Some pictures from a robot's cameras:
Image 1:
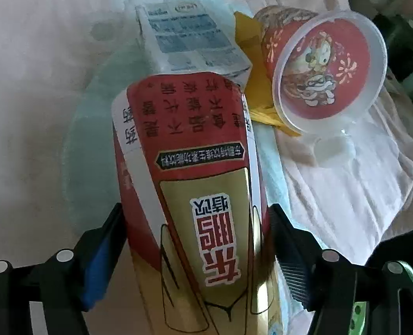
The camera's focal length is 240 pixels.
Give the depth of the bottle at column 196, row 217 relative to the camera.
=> About 87 millimeters from the camera.
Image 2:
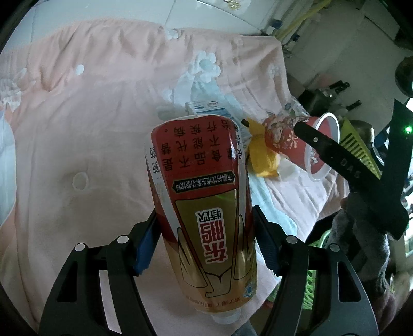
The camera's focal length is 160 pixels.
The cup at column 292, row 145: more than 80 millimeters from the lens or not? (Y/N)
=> Y
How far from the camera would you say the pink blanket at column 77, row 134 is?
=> The camera is 170 millimeters from the pink blanket at column 77, row 134.
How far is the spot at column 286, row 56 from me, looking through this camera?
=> Estimated at 494 millimeters.
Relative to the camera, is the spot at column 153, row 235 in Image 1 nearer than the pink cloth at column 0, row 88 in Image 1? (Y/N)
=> Y
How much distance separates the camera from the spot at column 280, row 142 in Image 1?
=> Close to 217 millimeters.
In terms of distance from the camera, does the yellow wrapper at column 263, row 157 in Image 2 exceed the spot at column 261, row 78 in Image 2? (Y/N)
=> N
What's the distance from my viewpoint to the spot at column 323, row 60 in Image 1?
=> 174 millimeters.
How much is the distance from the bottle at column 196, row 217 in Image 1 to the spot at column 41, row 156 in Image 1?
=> 116 millimeters or so.
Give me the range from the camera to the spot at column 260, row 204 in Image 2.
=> It's 237 millimeters away.
